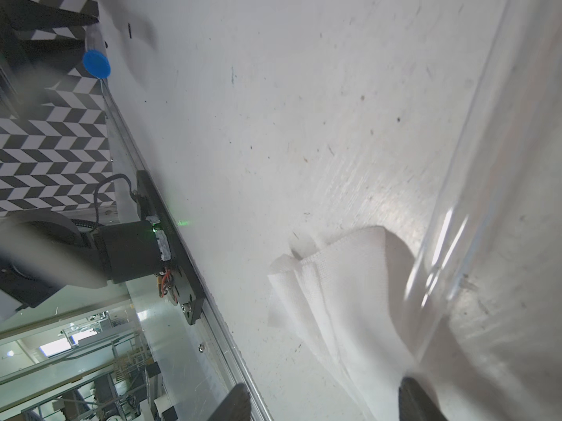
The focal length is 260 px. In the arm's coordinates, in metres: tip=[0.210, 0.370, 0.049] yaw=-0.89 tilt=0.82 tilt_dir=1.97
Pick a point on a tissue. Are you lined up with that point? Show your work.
Tissue: at (344, 294)
Spot straight below the gripper: (363, 351)
Gap right in the picture ≈ -0.010 m
Gap up in the picture ≈ 0.022 m
Picture right, in the arm's axes = (cos(yaw), sin(yaw)) = (cos(-0.89), sin(-0.89)) = (0.629, -0.777)
Picture up, in the arm's axes = (-sin(yaw), cos(yaw)) = (0.777, 0.629)
Move = gap right × picture right + gap up × picture up = -0.010 × (0.629, -0.777) + 0.022 × (0.777, 0.629) = (0.011, 0.022) m
Goal = tip + move = (0.210, 0.370) + (0.011, 0.022) = (0.221, 0.392) m
Length of the move = √(0.011² + 0.022²) = 0.025 m
Lined up (within 0.02 m)? 0.025 ≥ 0.02, so no
